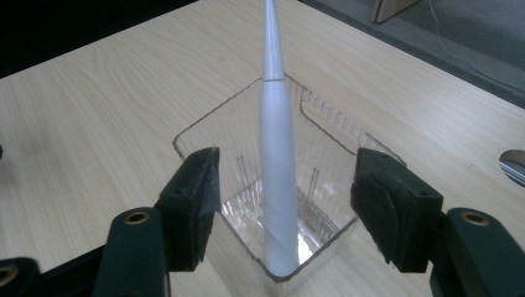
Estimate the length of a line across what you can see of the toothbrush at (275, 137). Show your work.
Actual size ≈ 2.1 cm
Edges: (260, 138), (292, 137)
Apparent size = sqrt((292 - 260)^2 + (138 - 137)^2) = 32 px
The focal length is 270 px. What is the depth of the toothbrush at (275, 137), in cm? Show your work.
Distance from the camera = focal length * actual size / apparent size = 270 * 2.1 / 32 = 17.7 cm
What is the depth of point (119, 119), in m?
0.32
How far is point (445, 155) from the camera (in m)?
0.27
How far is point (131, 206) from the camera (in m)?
0.26
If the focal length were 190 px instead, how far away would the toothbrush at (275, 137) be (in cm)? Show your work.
Distance from the camera = focal length * actual size / apparent size = 190 * 2.1 / 32 = 12.5 cm
